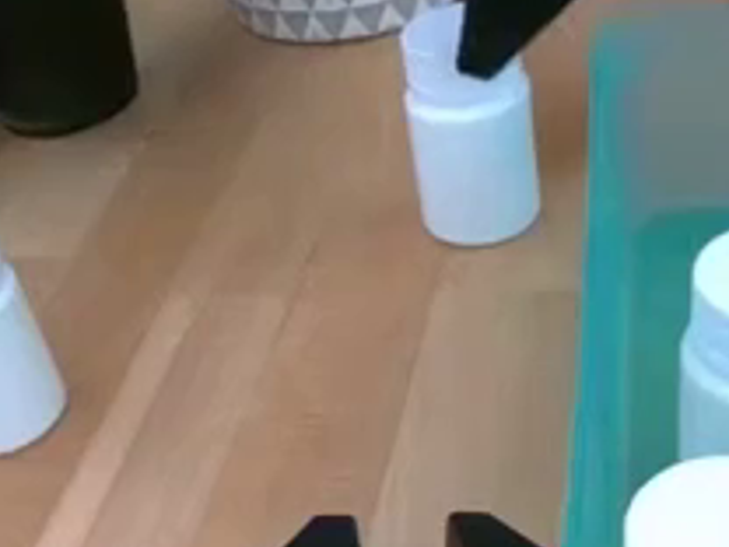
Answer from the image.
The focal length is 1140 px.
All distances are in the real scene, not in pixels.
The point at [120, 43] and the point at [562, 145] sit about 0.203 m from each other.
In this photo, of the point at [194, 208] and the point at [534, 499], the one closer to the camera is the point at [534, 499].
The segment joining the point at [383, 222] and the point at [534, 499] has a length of 0.143 m.
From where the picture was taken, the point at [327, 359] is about 0.359 m away.
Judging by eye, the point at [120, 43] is 0.507 m from the camera.
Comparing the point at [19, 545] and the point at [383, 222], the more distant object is the point at [383, 222].
